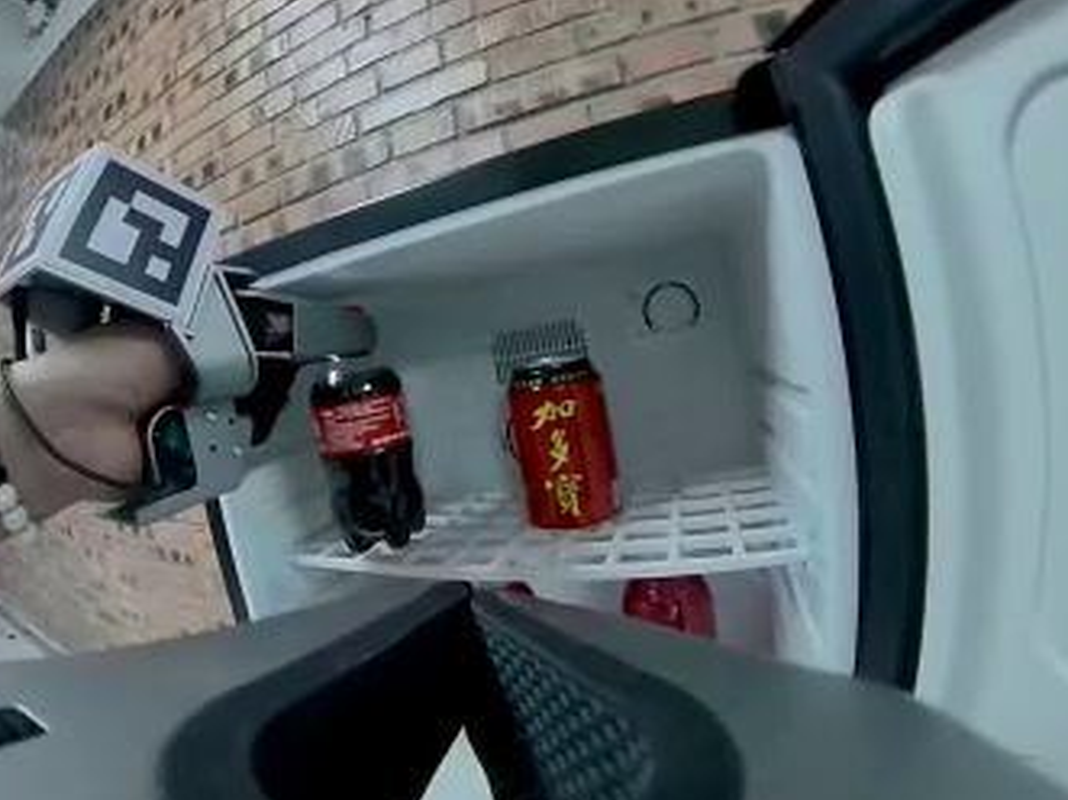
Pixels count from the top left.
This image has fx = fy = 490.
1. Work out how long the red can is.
It comes to about 4.5 inches.
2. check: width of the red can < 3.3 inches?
Yes.
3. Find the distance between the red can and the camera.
Close to 11.7 inches.
